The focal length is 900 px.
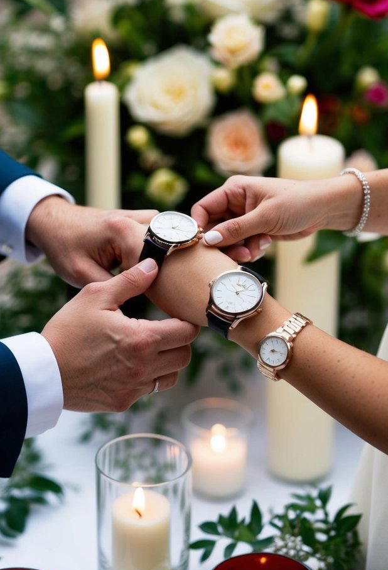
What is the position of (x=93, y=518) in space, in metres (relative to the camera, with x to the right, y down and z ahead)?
(-0.13, 0.30, 1.17)

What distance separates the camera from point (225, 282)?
3.11 ft

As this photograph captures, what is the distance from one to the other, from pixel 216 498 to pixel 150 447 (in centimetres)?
20

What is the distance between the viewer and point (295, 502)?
1.19 m

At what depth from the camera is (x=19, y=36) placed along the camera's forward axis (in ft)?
5.44

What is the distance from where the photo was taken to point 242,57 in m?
1.39

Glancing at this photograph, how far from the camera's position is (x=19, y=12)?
1702 mm

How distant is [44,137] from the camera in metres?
1.64

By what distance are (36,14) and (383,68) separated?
2.88 m

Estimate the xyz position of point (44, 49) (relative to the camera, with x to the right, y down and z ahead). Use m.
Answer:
(-0.27, -0.43, 1.63)

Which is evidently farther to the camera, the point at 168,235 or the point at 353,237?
the point at 353,237

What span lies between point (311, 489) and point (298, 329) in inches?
19.2

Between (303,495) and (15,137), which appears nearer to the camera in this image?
(303,495)

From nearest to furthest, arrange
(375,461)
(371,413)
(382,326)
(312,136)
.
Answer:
(371,413) < (375,461) < (312,136) < (382,326)

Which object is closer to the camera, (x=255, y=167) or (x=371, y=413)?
(x=371, y=413)

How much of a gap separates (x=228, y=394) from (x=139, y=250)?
0.45m

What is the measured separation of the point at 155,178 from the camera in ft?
4.62

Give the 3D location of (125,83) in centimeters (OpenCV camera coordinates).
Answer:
(-12, -34, 152)

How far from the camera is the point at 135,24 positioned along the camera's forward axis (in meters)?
1.57

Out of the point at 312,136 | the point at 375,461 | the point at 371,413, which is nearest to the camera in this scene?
the point at 371,413

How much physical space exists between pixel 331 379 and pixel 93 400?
0.29 meters

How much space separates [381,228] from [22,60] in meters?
0.89

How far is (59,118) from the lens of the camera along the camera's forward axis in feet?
5.38
